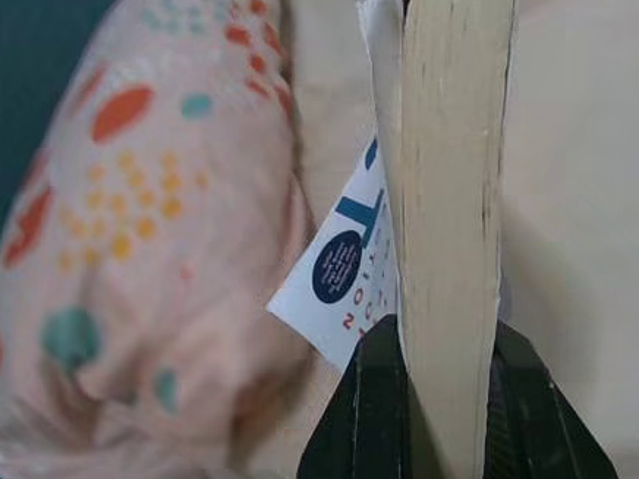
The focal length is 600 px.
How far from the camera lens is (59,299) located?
40.5cm

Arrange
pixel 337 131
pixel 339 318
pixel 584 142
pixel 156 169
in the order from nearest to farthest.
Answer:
pixel 339 318 → pixel 584 142 → pixel 156 169 → pixel 337 131

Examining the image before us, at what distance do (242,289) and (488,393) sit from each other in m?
0.310

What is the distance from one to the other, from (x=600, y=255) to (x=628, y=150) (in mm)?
68

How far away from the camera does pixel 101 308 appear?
1.293 ft

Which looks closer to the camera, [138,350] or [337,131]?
[138,350]

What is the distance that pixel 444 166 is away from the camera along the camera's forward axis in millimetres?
78

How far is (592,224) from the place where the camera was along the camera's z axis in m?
0.321

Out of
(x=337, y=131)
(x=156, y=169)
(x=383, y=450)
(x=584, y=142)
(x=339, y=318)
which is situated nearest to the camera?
(x=383, y=450)

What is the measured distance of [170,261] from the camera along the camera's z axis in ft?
1.272

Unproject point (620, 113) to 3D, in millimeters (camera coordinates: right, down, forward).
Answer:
(181, -76, 343)

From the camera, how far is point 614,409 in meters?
0.270

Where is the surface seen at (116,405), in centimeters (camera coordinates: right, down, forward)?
(-14.0, 11.6, 42.2)

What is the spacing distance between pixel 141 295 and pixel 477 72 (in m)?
0.340

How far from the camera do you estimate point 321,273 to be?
25.5cm

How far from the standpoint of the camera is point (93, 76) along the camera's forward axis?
599mm

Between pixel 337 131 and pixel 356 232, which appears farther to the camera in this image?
pixel 337 131

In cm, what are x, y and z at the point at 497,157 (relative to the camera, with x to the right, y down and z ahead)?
(2.4, -1.1, 7.8)

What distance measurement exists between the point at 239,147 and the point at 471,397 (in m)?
0.400

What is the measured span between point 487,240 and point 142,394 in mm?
362

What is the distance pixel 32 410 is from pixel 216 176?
0.211 m

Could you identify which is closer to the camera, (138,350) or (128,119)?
(138,350)

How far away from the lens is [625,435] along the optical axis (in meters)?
0.264
